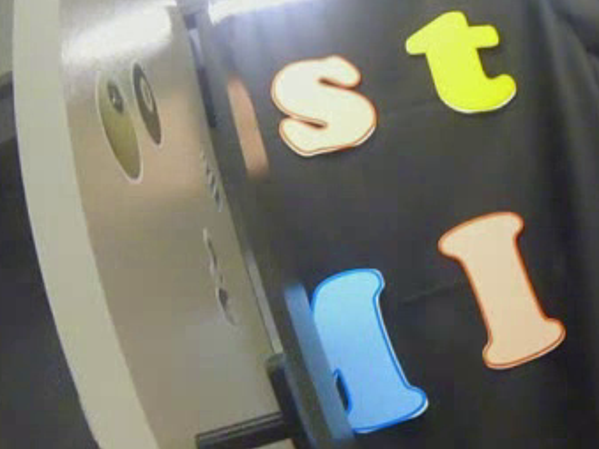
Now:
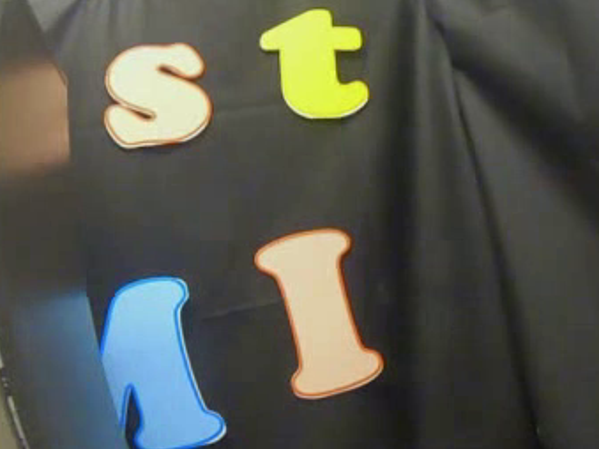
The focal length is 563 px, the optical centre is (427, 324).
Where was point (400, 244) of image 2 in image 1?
[566, 221]
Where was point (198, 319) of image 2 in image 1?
[395, 304]
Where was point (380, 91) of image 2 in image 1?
[526, 81]
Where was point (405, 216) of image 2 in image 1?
[567, 194]
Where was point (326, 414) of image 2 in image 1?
[515, 383]
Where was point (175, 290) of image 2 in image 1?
[372, 280]
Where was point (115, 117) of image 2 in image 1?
[290, 129]
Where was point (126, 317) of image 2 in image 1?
[329, 309]
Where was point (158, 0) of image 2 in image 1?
[301, 18]
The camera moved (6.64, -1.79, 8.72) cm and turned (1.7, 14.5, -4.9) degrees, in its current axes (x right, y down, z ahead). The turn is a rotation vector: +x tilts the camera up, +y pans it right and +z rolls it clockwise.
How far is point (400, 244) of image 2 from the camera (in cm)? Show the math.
Same point in image 1: (566, 221)
Lens distortion: too large to triangulate
Depth ≈ 100.5 cm
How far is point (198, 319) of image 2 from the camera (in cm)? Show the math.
Same point in image 1: (395, 304)
Lens distortion: too large to triangulate
Depth ≈ 82.4 cm
